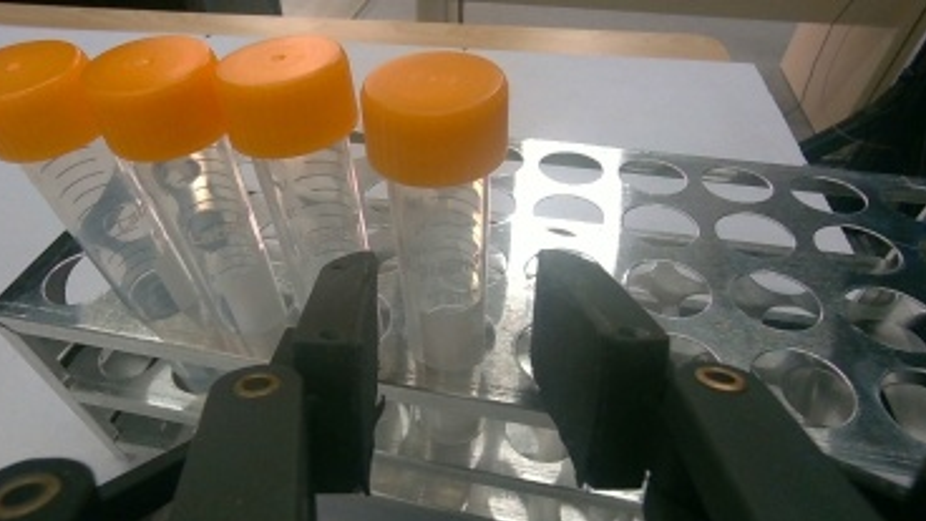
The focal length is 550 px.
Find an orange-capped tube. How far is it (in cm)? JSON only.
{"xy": [285, 89], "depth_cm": 7.6}
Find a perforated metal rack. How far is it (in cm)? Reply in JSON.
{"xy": [783, 260], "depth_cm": 13.2}
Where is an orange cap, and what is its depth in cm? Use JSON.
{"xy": [16, 86], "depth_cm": 8.3}
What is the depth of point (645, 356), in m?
0.074
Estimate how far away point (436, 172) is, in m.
0.077
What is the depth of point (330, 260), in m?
0.091
